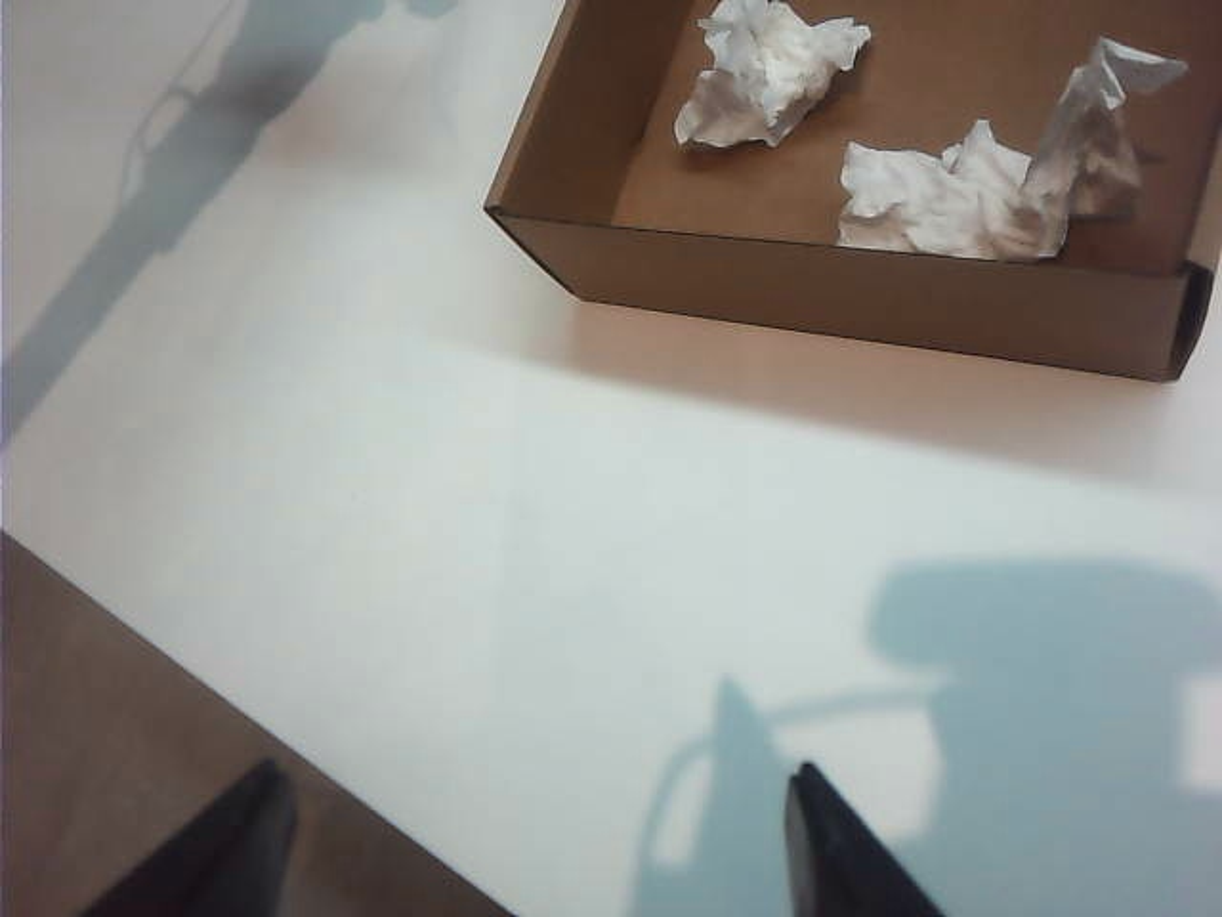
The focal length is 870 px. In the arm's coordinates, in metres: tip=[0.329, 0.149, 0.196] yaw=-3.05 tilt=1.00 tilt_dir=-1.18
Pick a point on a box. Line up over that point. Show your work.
Box: at (753, 247)
Spot straight below the gripper: (854, 809)
Offset right in the picture ≈ -0.004 m
Offset up in the picture ≈ 0.144 m
Picture right, in the arm's axes = (cos(yaw), sin(yaw)) = (cos(-3.05), sin(-3.05)) = (-0.996, -0.091)
Picture up, in the arm's axes = (-sin(yaw), cos(yaw)) = (0.091, -0.996)
Move = offset right × picture right + offset up × picture up = -0.004 × (-0.996, -0.091) + 0.144 × (0.091, -0.996) = (0.017, -0.143) m
Goal = tip + move = (0.329, 0.149) + (0.017, -0.143) = (0.346, 0.006) m
Length of the move = √(0.017² + (-0.143)²) = 0.144 m
Already lined up (within 0.02 m)? 0.144 ≥ 0.02, so no
